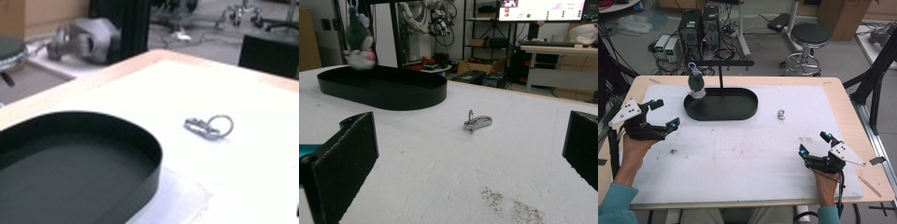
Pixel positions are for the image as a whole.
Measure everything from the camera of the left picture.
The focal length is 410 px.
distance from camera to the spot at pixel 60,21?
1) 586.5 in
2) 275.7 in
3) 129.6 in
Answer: 3
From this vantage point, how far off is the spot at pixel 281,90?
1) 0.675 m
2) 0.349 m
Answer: 1
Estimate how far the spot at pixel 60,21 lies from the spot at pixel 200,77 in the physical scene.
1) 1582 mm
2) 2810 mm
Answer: 2
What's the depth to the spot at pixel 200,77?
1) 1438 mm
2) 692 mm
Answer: 2
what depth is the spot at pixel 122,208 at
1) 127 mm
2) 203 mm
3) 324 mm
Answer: 3
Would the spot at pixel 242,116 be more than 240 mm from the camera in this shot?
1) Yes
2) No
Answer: 1
